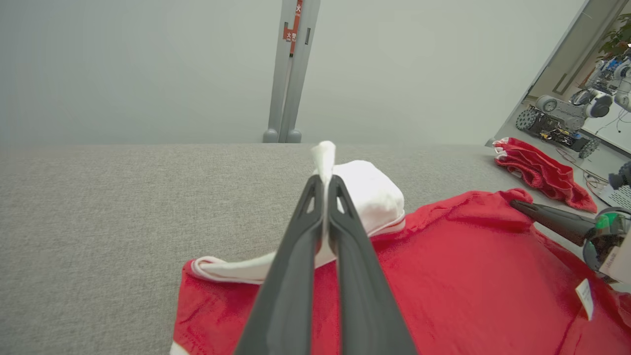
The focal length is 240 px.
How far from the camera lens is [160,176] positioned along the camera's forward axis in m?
0.25

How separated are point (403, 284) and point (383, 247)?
0.04 meters

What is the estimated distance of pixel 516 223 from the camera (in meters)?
0.28

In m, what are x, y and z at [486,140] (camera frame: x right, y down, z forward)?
(0.767, -0.131, 1.066)

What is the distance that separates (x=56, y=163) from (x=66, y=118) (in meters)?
0.36

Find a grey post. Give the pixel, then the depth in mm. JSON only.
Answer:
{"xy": [295, 74], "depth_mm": 594}

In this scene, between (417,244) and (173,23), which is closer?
(417,244)

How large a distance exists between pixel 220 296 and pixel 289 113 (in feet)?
1.79

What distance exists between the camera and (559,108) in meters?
2.06

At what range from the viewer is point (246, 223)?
8.80 inches

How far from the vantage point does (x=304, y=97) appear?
2.103 feet

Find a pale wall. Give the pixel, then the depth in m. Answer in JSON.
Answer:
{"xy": [123, 68], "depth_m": 0.461}

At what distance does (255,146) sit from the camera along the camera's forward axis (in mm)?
348

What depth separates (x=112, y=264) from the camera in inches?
6.62

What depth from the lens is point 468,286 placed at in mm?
217

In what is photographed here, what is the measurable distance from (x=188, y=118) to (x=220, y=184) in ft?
1.28

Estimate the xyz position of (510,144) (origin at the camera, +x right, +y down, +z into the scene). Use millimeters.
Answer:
(395, -51, 476)

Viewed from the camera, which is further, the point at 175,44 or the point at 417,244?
the point at 175,44

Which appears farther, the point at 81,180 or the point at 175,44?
the point at 175,44
